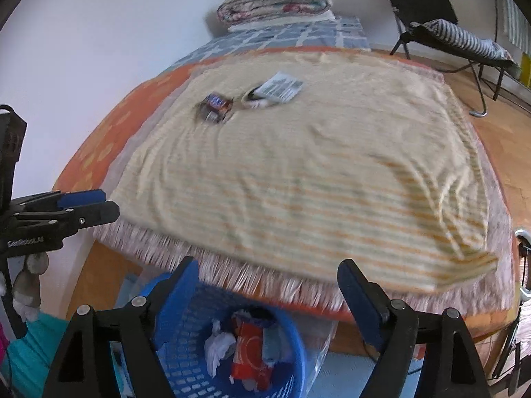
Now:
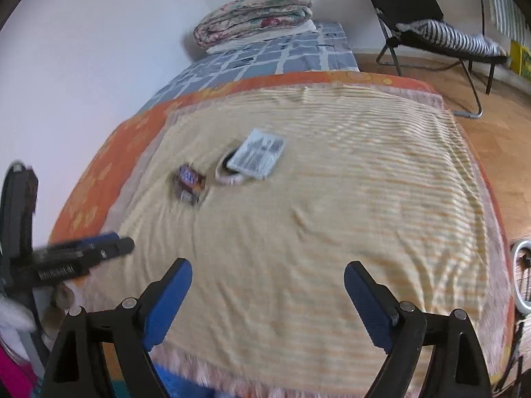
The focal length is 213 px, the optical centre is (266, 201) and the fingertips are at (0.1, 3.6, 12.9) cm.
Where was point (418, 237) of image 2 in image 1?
[420, 153]
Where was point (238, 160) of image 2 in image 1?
[264, 89]
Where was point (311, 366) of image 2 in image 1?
[329, 250]
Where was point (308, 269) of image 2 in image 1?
[325, 162]
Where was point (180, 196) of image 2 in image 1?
[206, 117]
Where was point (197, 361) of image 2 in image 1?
[204, 253]
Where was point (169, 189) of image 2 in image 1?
[195, 114]
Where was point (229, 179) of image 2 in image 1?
[254, 102]
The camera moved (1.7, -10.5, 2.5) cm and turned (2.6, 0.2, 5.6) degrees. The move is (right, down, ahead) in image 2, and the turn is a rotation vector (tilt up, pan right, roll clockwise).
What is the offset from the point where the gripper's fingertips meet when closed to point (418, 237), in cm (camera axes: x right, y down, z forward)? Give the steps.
Match in image 1: (420, 153)
Lens distortion: too large to triangulate
Estimated depth ≈ 18.3 cm
Right of the camera ≈ 16.4 cm
Down from the camera ≈ 3.8 cm
Offset = (right, down, depth) - fingertips = (16.4, 3.8, 18.3) - (0.1, 3.6, 12.9) = (16.3, 0.2, 5.4) cm
If I closed now, would that point be between the fingertips? no
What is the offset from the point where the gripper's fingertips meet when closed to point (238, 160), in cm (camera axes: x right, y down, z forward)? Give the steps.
Match in image 1: (264, 89)
Lens distortion: too large to triangulate
Estimated depth ≈ 28.6 cm
Right of the camera = (x - centre x) · depth / focal length = (238 - 266) · 28.6 / 213 = -3.8 cm
Down from the camera = (y - centre y) · depth / focal length = (160 - 201) · 28.6 / 213 = -5.5 cm
Offset = (right, down, depth) - fingertips = (-3.8, -5.5, 28.6) - (0.1, 3.6, 12.9) = (-3.9, -9.1, 15.7) cm
If I closed now, would that point be between the fingertips? no
